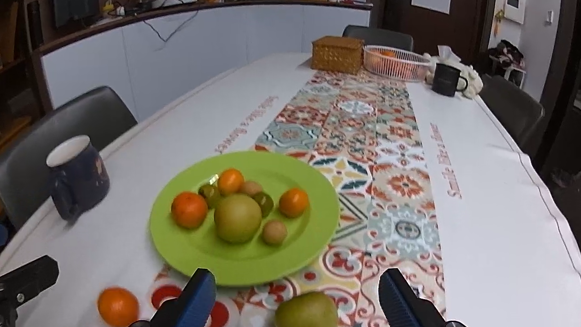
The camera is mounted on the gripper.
Operator: depth from camera for the dark blue mug at (76, 177)
Robot: 28.4 centimetres
Operator: Width of the large yellow-green pear at (238, 218) please.
Robot: 4.8 centimetres
Operator: Which is the closer of the two, the large yellow-green pear at (238, 218) or the wicker box at (337, 55)?
Robot: the large yellow-green pear
Operator: Identify whichever of the black mug at (447, 79) and the green plate at (176, 247) lies farther from the camera.
Robot: the black mug
Operator: Which of the green pear at (306, 320) or the pink basket at (397, 62) is the shorter distance from the camera?
Robot: the green pear
